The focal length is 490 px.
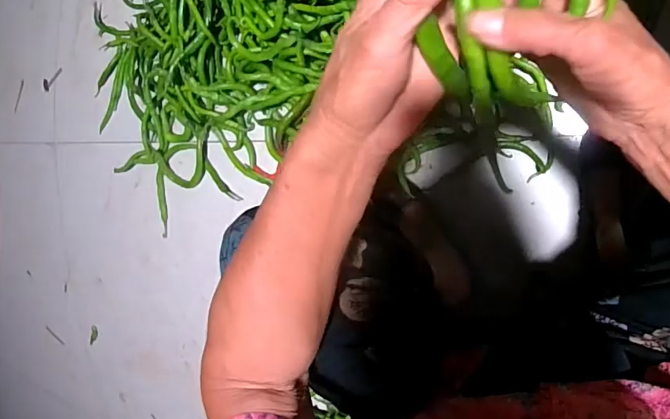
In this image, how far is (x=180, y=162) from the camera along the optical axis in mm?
895

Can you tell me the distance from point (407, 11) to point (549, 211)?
1.864 ft

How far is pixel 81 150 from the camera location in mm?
1023

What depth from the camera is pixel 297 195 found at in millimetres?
283

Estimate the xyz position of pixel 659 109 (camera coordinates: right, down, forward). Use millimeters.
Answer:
(160, -46, 197)

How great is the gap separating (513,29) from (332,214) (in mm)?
150

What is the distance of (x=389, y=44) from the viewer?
224mm

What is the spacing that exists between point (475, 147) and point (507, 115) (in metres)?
0.067

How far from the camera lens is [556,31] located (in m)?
0.194

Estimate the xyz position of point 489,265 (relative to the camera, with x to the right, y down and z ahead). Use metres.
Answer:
(0.230, 0.089, 0.707)

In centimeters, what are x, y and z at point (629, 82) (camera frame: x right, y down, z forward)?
(13.7, -5.8, 19.1)

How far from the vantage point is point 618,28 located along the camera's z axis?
0.188 metres

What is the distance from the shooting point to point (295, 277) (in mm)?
305

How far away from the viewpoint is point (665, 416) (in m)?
0.273

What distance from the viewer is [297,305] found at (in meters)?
0.315
